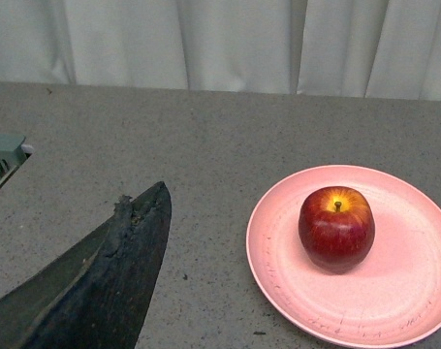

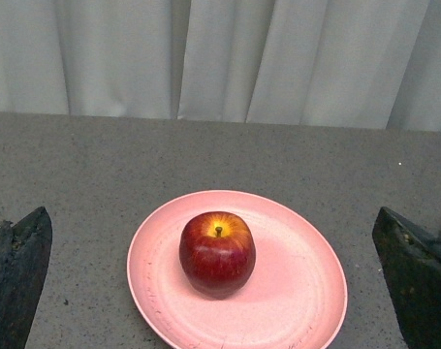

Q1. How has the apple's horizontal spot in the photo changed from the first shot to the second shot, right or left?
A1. Left

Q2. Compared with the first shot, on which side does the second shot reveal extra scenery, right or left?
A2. Right

